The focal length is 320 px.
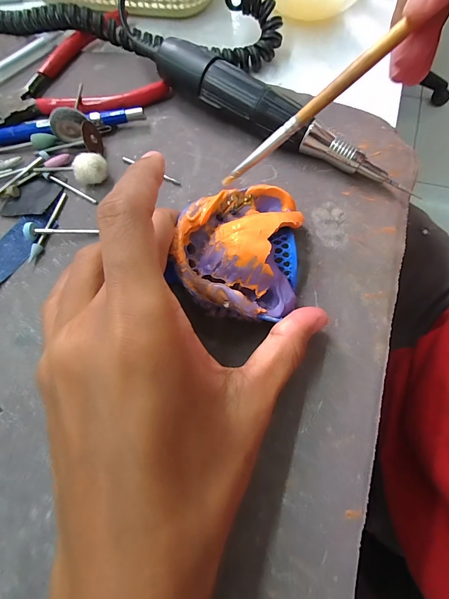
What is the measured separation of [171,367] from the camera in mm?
97

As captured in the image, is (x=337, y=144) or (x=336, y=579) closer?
(x=336, y=579)

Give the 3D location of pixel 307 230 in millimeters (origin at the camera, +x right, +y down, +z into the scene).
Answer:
(48, -40, 182)

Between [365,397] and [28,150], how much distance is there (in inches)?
9.60

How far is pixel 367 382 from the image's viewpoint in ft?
0.51

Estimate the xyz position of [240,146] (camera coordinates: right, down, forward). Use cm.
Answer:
(1.0, -9.8, 20.1)

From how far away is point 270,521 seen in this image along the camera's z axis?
0.450ft

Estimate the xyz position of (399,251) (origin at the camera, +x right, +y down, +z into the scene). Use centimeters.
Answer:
(9.6, -2.6, 17.7)

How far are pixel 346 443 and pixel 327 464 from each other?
13mm

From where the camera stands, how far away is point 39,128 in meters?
0.20

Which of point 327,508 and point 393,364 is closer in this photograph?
point 327,508

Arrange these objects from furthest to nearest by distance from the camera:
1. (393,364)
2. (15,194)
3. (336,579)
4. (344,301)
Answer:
(393,364) > (15,194) > (344,301) > (336,579)

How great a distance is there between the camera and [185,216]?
15.5 cm

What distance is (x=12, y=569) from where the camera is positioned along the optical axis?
0.13 m

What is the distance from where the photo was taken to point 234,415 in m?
0.12

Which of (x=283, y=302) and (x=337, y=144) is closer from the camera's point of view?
(x=283, y=302)

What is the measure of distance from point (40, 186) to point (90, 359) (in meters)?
0.15

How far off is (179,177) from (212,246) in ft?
0.22

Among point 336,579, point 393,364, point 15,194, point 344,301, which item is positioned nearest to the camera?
point 336,579

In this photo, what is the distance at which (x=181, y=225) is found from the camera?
155 mm

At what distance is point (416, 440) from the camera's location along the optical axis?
1.023 feet

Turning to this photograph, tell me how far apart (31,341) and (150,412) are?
0.346 ft

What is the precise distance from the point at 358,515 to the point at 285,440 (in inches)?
1.56
